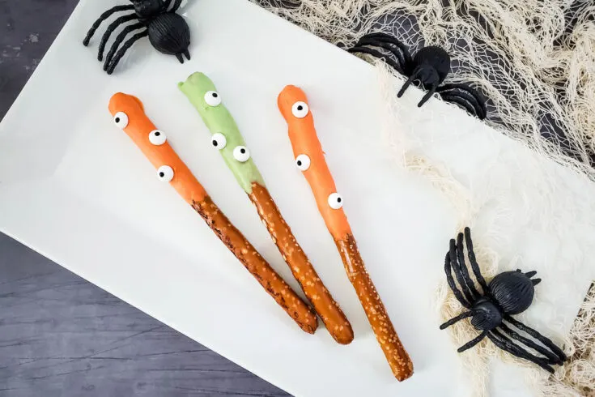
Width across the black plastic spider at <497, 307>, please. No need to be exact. approximately 7 centimetres
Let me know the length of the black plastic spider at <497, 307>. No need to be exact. approximately 10 centimetres
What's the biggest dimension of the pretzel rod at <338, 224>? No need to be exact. approximately 20 centimetres
